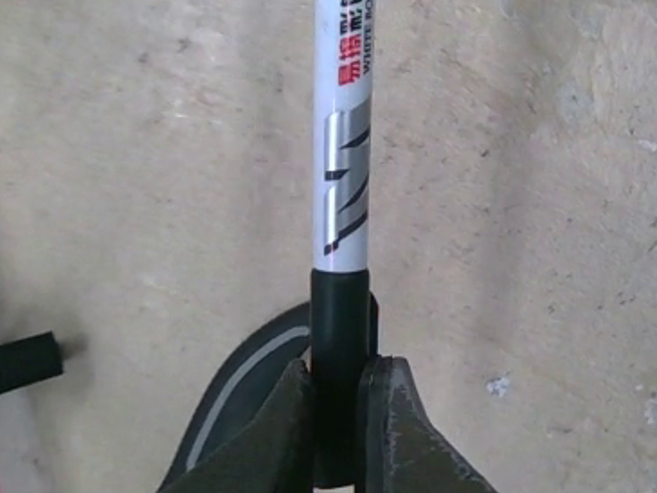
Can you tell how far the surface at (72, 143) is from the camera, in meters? 0.235 meters
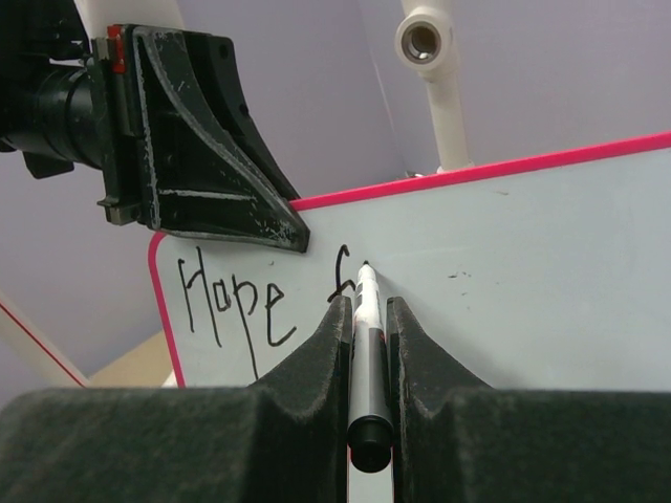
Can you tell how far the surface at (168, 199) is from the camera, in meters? 0.246 meters
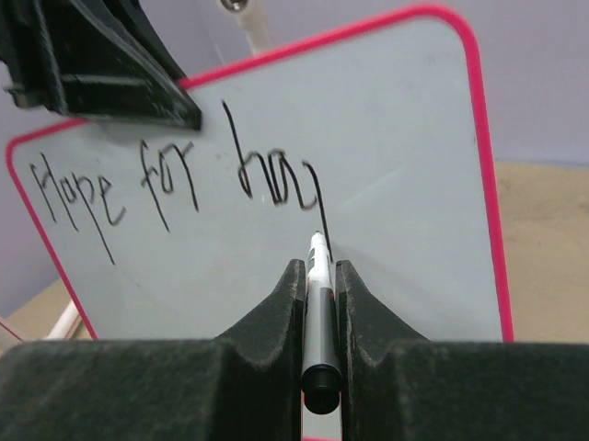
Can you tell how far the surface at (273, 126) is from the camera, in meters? 0.227 meters
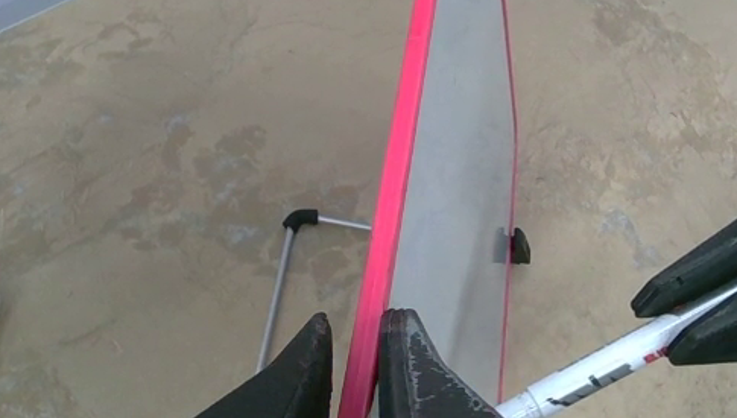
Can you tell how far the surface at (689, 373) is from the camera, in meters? 0.453 meters
